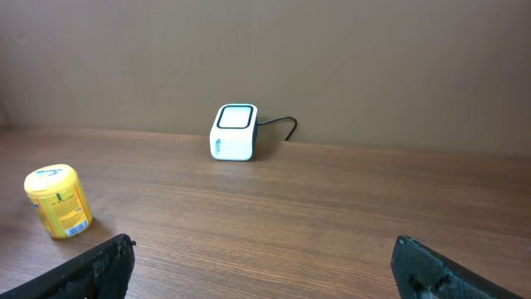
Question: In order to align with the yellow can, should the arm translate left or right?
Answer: Left

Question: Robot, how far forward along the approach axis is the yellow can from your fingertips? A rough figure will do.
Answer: 21 centimetres

